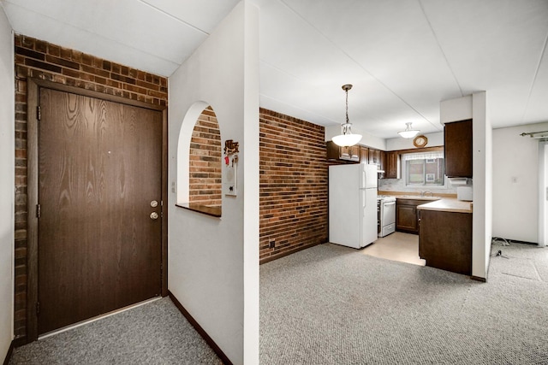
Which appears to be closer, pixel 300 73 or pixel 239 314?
pixel 239 314

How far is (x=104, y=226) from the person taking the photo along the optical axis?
85.5 inches

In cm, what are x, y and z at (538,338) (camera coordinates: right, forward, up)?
(216, 190, -128)

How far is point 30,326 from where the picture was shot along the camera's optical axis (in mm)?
1841

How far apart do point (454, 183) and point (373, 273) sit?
2308 millimetres

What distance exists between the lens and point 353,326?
6.76 feet

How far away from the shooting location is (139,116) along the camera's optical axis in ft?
7.75

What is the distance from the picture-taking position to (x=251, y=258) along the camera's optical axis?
4.85 ft

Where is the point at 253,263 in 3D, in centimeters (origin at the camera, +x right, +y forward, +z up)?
(-13, 149, -52)

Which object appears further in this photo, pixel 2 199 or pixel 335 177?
pixel 335 177

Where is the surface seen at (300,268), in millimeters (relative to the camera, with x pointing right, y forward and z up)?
(383, 3391, -1267)

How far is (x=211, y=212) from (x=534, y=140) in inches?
247

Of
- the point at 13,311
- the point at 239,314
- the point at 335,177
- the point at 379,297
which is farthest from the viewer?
the point at 335,177

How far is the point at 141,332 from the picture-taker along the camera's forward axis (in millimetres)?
1959

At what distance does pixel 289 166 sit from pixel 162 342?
2.98 m

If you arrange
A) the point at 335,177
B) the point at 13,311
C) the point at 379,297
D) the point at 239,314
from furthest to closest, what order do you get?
the point at 335,177
the point at 379,297
the point at 13,311
the point at 239,314

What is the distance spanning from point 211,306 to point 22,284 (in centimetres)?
151

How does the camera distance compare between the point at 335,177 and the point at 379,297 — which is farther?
the point at 335,177

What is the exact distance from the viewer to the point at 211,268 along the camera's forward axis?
1.81 meters

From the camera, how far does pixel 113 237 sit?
222 cm

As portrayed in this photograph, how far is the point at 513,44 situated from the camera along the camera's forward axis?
6.40 ft

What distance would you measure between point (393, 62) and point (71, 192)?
319cm

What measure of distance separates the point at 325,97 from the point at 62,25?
270 cm
